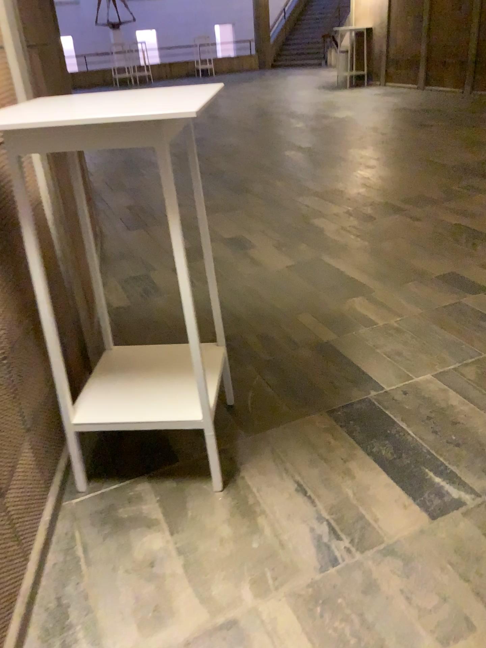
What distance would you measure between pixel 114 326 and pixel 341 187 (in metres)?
2.69

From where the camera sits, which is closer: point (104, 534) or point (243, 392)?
point (104, 534)

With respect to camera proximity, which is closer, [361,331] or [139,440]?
[139,440]

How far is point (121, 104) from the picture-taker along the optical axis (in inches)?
51.8

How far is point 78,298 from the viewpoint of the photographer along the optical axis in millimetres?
2105

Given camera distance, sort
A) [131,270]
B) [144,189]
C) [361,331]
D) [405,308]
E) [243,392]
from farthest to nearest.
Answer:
[144,189] > [131,270] > [405,308] > [361,331] > [243,392]

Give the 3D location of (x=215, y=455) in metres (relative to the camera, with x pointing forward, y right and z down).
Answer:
(1.74, -0.09, 0.45)

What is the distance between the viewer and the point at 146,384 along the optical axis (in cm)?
180

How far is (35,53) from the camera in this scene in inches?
93.7

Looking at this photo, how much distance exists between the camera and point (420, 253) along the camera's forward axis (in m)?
3.36

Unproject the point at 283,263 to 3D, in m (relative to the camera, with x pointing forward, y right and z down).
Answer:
(3.36, 0.26, -0.34)

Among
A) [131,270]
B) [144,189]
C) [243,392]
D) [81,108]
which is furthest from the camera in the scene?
[144,189]

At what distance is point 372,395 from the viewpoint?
7.04 feet

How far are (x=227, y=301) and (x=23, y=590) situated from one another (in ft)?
5.90

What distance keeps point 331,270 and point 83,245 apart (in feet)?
5.73

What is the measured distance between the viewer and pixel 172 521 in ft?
5.42

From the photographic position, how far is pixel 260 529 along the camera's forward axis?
1.60 meters

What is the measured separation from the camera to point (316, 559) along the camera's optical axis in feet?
4.91

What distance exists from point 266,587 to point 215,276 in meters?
2.08

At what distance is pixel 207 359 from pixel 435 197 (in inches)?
121

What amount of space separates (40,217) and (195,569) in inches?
54.1

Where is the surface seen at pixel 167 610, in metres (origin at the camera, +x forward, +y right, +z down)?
(1.40, -0.19, 0.76)

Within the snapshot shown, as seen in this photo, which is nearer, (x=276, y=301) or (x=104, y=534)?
(x=104, y=534)
